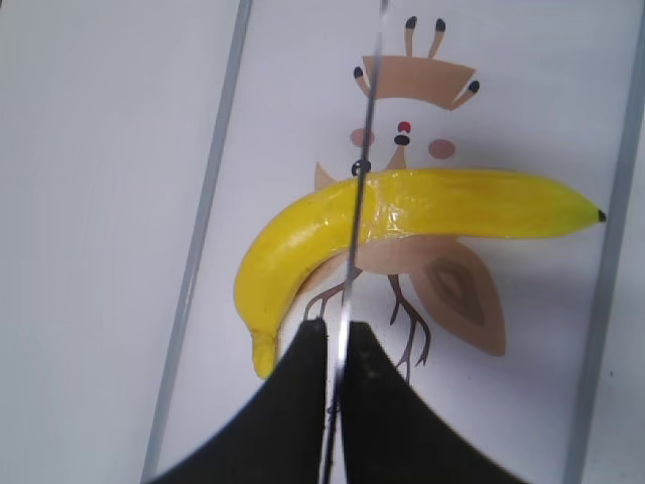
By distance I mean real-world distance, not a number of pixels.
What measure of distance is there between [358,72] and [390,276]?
117mm

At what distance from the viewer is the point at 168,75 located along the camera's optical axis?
0.308 metres

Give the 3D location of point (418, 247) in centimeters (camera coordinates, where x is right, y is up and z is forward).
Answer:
(5.0, -1.1, 26.4)

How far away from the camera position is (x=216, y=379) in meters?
0.283

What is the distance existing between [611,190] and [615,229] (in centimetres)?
2.0

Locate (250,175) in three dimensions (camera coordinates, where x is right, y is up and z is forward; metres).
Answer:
(-0.044, 0.030, 0.289)

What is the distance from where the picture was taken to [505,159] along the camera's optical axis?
26.2cm

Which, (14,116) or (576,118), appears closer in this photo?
(576,118)

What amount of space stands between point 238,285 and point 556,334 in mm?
162

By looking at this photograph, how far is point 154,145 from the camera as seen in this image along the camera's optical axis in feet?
1.007

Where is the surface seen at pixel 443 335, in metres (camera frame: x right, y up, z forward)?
(0.062, -0.056, 0.259)

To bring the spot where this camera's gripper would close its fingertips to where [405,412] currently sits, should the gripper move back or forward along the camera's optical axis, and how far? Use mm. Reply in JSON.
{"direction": "back", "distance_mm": 42}

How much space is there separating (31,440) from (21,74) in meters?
0.236

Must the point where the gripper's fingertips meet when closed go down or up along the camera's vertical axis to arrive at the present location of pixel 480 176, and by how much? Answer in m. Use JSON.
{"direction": "up", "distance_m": 0.056}

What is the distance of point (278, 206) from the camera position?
0.285 m

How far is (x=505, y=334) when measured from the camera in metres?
0.253

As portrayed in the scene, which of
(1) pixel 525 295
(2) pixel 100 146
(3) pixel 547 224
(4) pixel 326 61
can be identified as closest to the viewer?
(3) pixel 547 224

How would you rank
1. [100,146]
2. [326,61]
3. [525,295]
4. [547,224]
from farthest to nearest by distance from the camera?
[100,146] → [326,61] → [525,295] → [547,224]

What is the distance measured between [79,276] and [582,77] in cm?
31.1

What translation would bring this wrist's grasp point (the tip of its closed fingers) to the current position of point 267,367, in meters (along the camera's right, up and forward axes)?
(-0.033, -0.043, 0.148)

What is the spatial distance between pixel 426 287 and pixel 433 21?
0.147 m

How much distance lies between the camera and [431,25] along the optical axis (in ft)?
0.905

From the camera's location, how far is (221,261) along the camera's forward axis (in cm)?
28.9

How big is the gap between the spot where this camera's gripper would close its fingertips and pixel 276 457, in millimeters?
55

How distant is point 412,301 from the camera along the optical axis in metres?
0.263

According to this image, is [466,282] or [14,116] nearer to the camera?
[466,282]

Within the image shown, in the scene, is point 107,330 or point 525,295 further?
point 107,330
